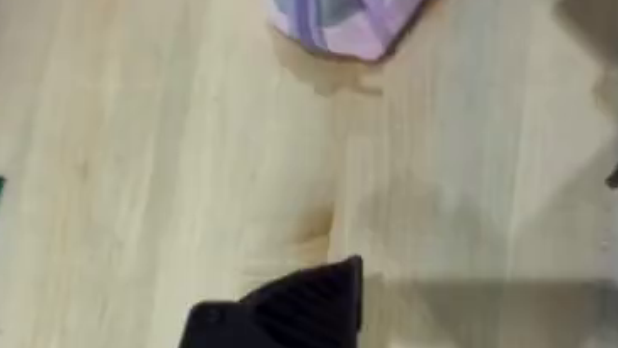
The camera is 0.316 m above the tabletop.
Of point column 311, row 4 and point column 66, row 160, point column 66, row 160 is lower.
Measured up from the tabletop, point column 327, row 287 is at 0.166 m.
